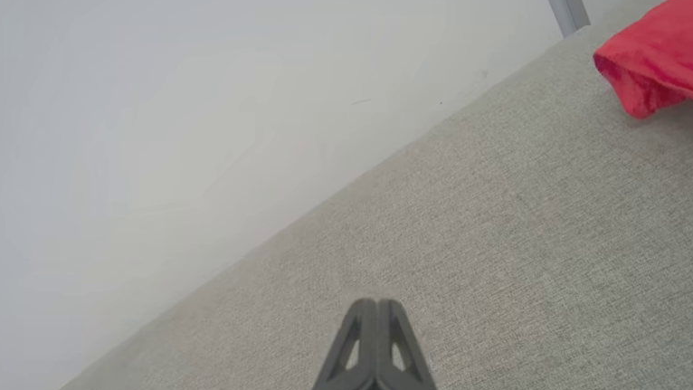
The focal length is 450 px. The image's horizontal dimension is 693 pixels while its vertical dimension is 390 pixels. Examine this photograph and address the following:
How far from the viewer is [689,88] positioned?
190mm

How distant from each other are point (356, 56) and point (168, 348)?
1.294 feet

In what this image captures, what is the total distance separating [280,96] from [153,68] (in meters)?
0.154

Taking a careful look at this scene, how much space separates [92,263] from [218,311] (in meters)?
0.401

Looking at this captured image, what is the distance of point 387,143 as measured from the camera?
61.6 cm

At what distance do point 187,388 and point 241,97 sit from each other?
37.4 cm

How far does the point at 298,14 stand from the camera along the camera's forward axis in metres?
0.549

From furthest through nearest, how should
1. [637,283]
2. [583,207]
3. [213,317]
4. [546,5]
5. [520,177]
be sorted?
[546,5] > [213,317] > [520,177] > [583,207] > [637,283]

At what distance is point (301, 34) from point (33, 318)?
62.4 centimetres

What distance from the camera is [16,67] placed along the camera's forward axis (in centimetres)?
55.6

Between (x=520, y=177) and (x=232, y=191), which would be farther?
(x=232, y=191)

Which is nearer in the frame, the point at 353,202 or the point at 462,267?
the point at 462,267

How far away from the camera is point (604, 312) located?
0.171 metres

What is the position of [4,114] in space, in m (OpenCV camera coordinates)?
(-0.429, -0.101, 0.581)

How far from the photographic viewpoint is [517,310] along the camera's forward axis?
197 mm

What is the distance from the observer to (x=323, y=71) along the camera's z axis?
57.7 cm

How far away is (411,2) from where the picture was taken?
54.6 centimetres

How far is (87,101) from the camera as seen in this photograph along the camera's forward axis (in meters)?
0.579

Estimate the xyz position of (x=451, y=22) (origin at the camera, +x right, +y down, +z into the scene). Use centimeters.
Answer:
(12.9, -20.9, 55.5)

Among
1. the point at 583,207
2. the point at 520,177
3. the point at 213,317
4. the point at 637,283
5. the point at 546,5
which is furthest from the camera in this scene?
the point at 546,5

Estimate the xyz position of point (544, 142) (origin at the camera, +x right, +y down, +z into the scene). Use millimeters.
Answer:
(125, -33, 280)

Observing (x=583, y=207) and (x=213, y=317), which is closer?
(x=583, y=207)

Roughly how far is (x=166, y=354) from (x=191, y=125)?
0.310 meters
